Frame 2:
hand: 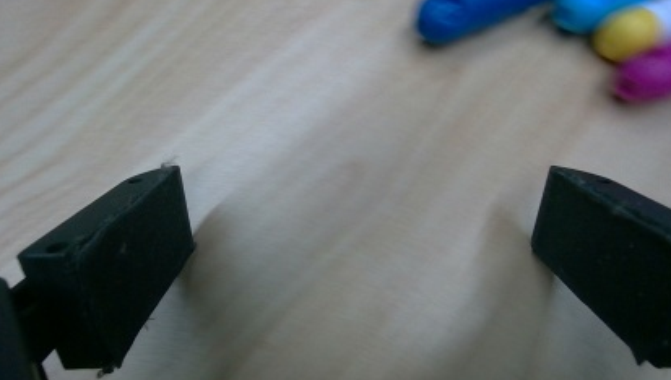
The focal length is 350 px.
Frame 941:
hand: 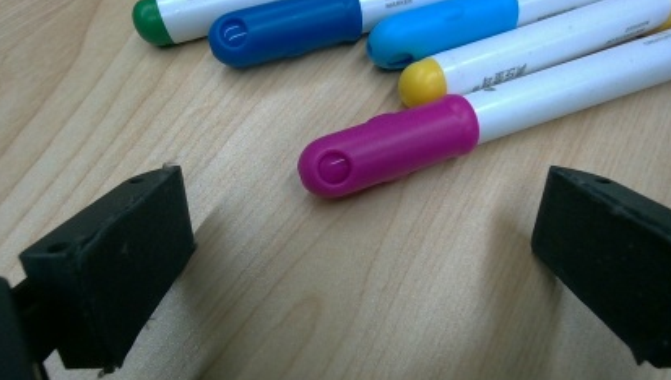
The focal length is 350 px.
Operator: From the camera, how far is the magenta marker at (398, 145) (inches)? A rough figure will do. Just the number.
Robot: 3
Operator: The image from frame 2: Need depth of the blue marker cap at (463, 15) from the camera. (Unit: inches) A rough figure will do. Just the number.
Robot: 4
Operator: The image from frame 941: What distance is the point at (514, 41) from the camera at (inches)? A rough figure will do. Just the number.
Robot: 4
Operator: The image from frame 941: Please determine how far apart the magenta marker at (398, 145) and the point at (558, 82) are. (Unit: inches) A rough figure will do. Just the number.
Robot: 2
